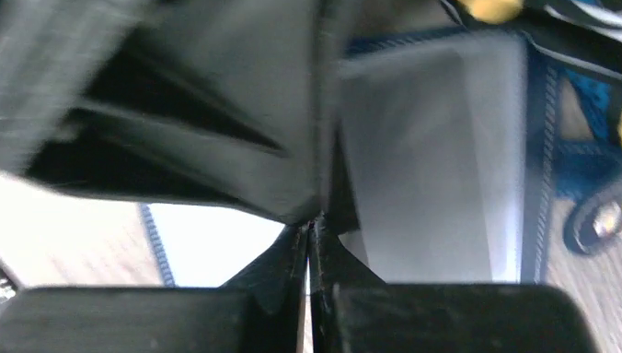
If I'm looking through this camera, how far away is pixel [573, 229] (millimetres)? Around 138 millimetres.
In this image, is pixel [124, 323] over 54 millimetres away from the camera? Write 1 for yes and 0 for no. 0
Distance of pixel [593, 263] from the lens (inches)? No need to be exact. Approximately 6 inches.
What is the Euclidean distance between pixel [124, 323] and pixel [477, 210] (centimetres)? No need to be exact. Roughly 14 centimetres.
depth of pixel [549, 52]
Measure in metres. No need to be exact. Pixel [549, 52] sits about 0.11 metres away.
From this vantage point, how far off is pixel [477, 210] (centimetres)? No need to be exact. It's 14 centimetres away.
